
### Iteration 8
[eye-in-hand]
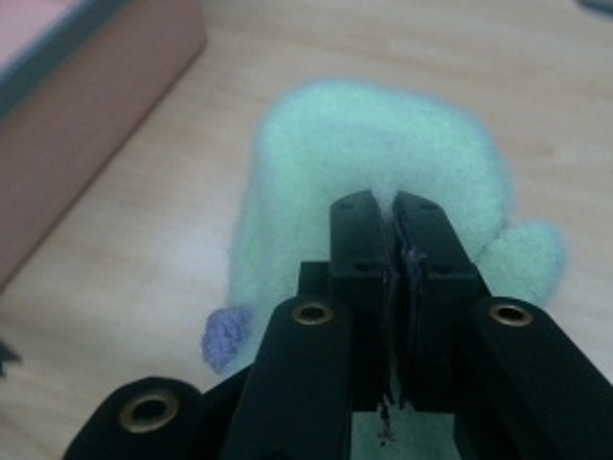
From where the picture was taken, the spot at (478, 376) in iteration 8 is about 0.07 m away.
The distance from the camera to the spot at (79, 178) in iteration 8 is 0.27 m.

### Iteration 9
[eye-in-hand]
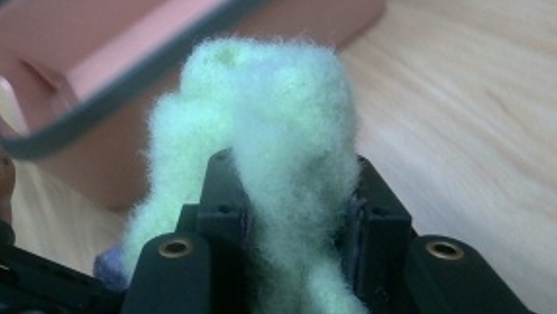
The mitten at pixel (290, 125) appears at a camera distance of 0.07 m.
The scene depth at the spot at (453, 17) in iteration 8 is 0.35 m.
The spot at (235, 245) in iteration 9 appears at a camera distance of 0.07 m.
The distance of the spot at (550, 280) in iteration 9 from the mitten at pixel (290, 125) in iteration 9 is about 0.17 m.
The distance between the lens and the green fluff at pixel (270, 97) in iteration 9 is 0.08 m.
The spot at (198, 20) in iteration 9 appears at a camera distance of 0.21 m.
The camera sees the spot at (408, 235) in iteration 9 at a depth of 0.08 m.
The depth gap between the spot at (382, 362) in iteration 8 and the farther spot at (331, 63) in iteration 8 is 0.25 m.
